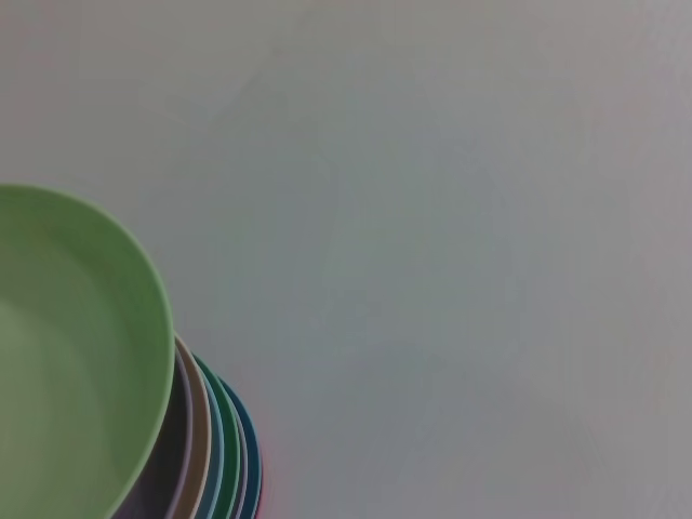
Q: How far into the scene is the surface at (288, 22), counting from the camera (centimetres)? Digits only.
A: 67.4
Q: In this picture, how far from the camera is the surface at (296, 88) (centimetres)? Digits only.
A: 64.8
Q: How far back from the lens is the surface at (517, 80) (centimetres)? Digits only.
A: 63.6
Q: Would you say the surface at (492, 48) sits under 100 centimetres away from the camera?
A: Yes.
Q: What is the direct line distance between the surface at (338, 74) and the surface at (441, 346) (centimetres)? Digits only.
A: 29.1
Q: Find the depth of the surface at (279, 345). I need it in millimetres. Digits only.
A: 560
